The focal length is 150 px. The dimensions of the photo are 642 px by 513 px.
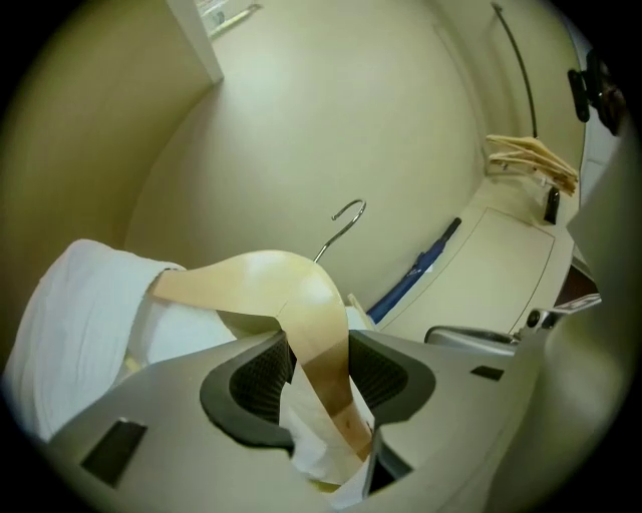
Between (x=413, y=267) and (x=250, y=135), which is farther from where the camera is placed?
(x=413, y=267)

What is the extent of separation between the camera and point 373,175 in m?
0.377

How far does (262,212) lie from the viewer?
0.341 metres

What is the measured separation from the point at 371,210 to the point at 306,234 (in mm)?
206

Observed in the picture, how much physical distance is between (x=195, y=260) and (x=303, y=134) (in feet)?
1.340

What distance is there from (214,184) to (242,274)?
311 mm

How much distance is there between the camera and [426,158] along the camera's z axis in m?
0.395

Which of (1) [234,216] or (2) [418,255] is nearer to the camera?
(1) [234,216]

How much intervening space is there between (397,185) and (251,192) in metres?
0.413

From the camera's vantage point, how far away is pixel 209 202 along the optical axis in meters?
0.290

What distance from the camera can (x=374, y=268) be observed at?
53.8 centimetres

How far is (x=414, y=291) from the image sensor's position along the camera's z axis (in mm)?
589

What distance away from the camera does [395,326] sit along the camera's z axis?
56.5 centimetres

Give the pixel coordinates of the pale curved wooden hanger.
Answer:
[266, 285]

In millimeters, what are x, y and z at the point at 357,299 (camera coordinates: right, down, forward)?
(154, 181, 583)

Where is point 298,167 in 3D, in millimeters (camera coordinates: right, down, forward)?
(-47, -197, 317)

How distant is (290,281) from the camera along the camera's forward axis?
0.288 feet

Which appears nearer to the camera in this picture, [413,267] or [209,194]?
[209,194]
